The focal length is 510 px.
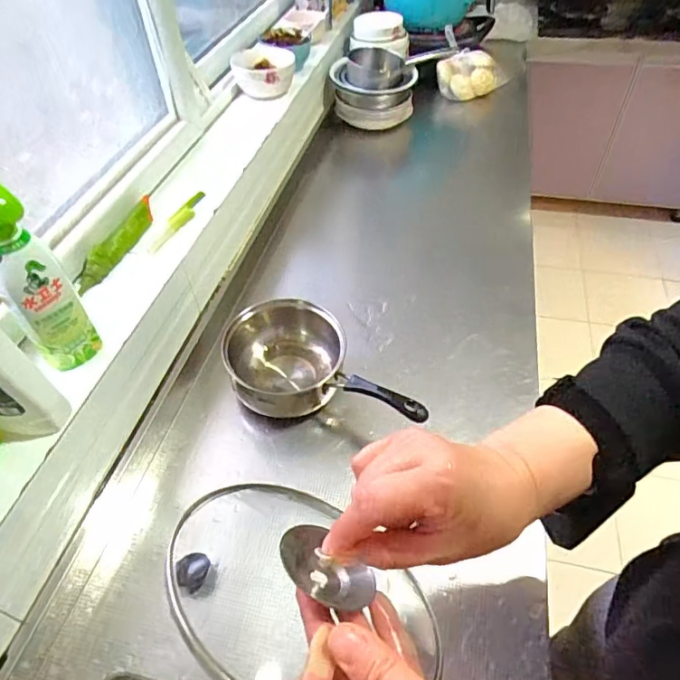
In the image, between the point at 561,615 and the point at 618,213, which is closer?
the point at 561,615

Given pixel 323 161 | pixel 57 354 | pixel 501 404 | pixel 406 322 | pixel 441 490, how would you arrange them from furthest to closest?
pixel 323 161
pixel 406 322
pixel 501 404
pixel 57 354
pixel 441 490

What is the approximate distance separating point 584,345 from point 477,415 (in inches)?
45.51

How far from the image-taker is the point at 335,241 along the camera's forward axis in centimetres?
156.9

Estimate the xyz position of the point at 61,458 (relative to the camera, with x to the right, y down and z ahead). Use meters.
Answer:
(-0.363, 0.153, 0.661)

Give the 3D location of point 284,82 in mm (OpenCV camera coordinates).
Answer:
(-117, -541, 1069)

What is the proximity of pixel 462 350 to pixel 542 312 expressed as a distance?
1101mm

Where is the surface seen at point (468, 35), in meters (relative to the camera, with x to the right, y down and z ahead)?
(0.353, -0.833, 1.393)

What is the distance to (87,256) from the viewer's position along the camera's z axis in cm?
68.2

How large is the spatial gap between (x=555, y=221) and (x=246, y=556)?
184.6 cm

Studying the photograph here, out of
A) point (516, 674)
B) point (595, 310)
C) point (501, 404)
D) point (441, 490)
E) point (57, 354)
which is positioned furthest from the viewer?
point (595, 310)

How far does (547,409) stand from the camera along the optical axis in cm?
34.5

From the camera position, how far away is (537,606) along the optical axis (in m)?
0.561

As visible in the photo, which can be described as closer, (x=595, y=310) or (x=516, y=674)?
(x=516, y=674)

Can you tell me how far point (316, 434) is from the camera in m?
0.714

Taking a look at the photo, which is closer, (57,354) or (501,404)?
(57,354)

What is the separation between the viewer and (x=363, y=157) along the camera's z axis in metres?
1.365

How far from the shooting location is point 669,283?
1.853 meters

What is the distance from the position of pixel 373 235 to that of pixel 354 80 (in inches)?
18.83

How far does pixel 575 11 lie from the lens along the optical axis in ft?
5.931

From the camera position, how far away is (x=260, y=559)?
0.596 m

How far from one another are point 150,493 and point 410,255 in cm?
121.7

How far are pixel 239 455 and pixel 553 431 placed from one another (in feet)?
1.588
